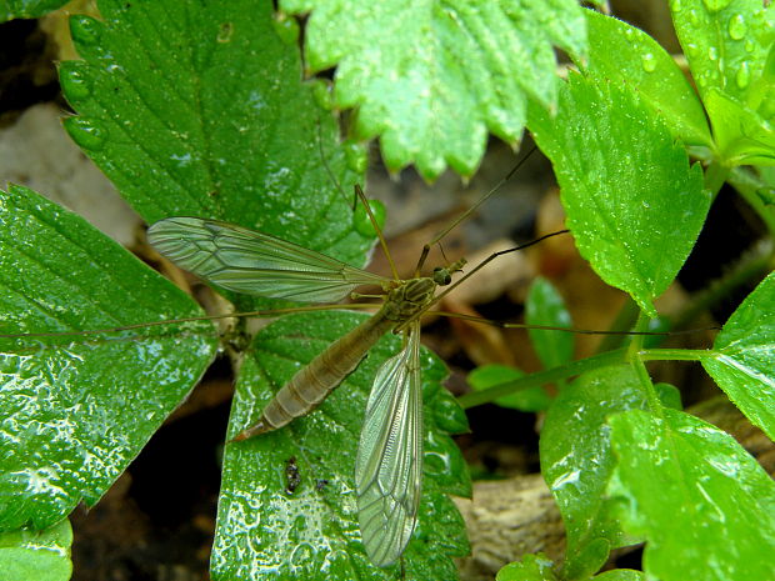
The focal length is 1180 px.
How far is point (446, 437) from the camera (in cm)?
9.8
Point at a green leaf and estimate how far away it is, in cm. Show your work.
Pixel: (623, 186)
Edge pixels: (573, 74), (655, 314)
Size in pixels = sqrt((655 - 573)^2 + (314 - 74)^2) = 254 px
True size ≈ 2.0 cm
Depth = focal length * true size / size in pixels = 1180 * 2.0 / 254 = 9.3 cm
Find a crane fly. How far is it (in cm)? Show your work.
Pixel: (335, 362)
Edge pixels: (213, 220), (415, 522)
Size in pixels = sqrt((415 - 213)^2 + (522 - 220)^2) = 363 px
True size ≈ 2.9 cm
Depth = focal length * true size / size in pixels = 1180 * 2.9 / 363 = 9.4 cm
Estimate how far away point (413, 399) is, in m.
0.09
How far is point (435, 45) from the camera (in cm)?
8.1
